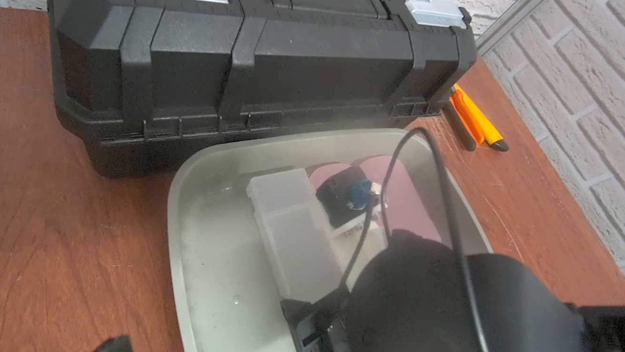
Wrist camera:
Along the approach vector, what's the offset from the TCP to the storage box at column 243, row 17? 7.1 inches.
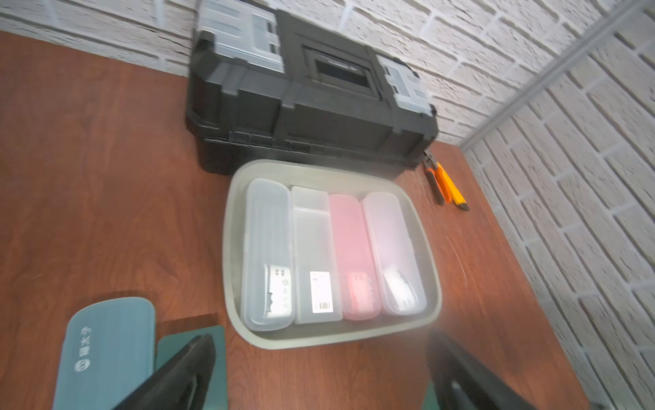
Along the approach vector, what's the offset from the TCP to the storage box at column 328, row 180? 13.9 inches.
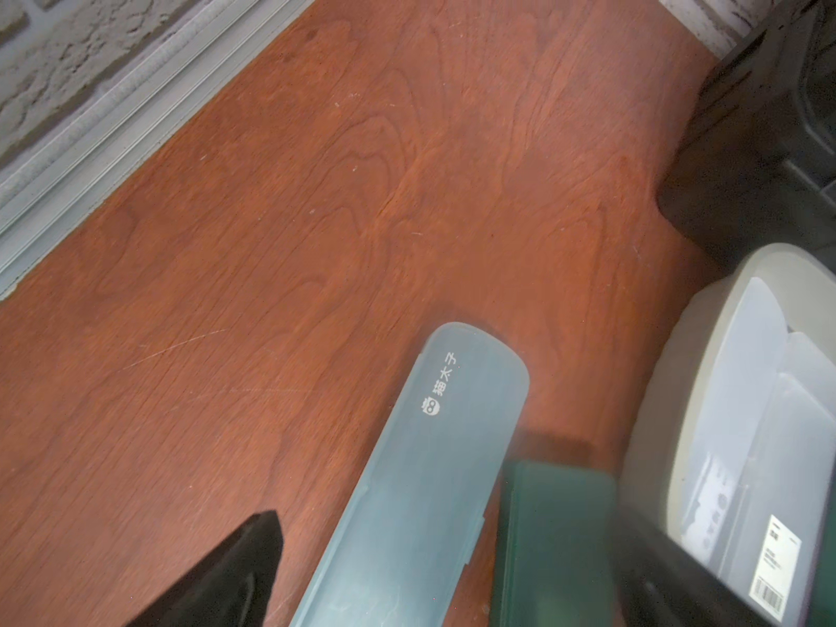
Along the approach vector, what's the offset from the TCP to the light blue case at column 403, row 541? 2.4 inches.
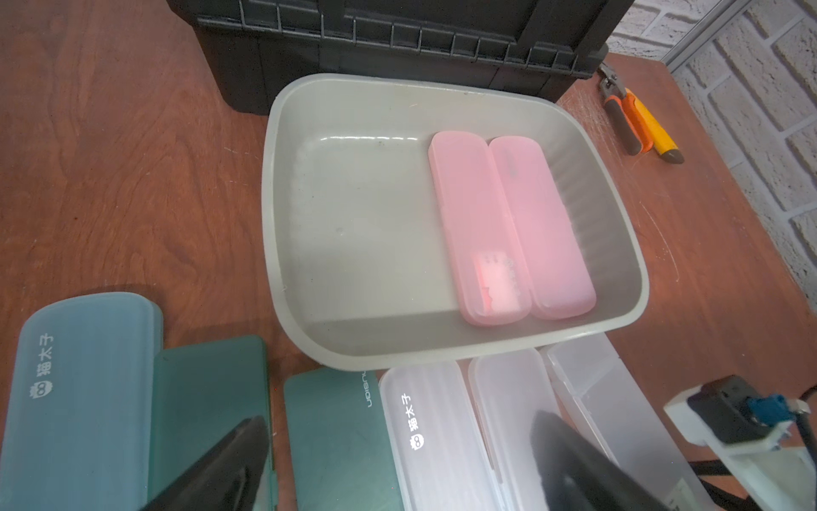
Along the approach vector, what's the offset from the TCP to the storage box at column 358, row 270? 7.0 inches.
